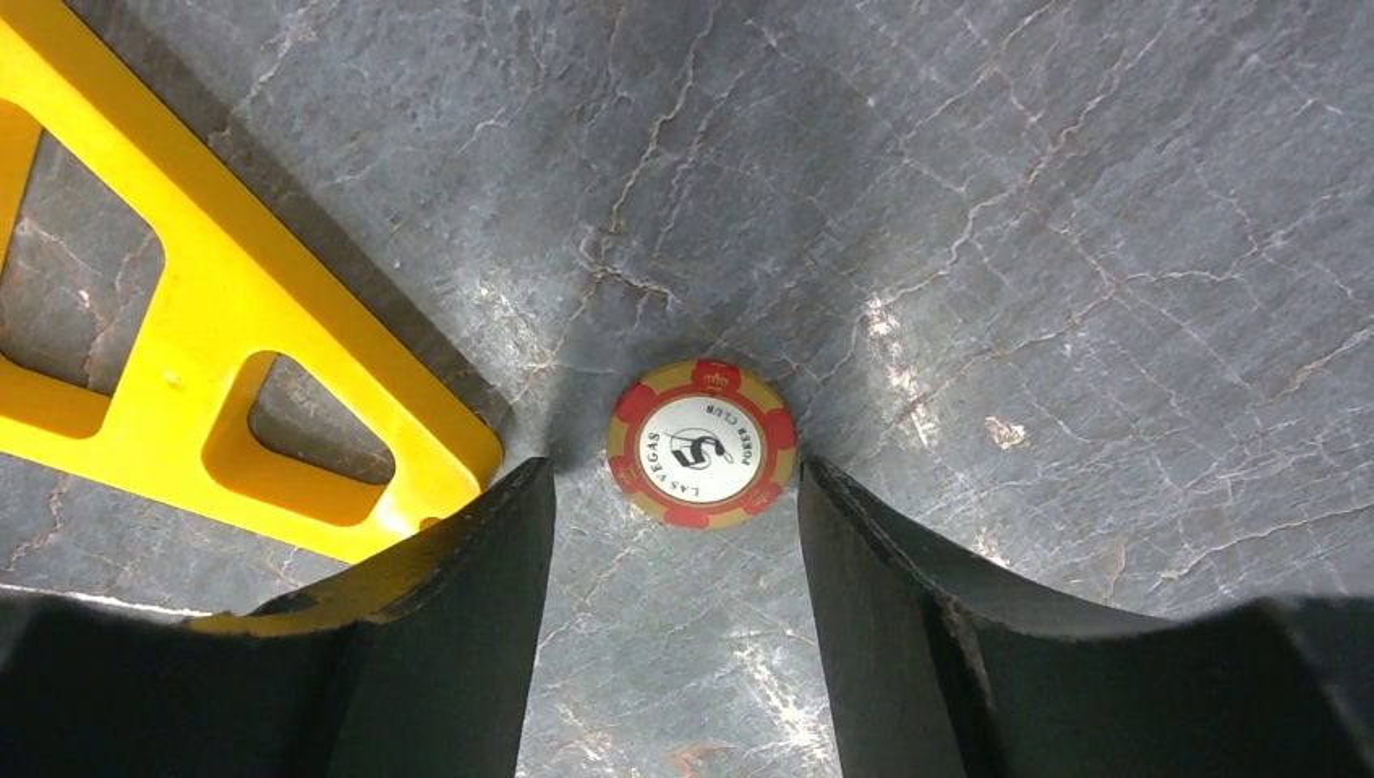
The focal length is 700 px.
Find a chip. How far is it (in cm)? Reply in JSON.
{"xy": [704, 433], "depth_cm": 14.0}
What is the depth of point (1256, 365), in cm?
13.6
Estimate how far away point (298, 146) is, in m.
0.13
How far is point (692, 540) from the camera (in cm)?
16.2
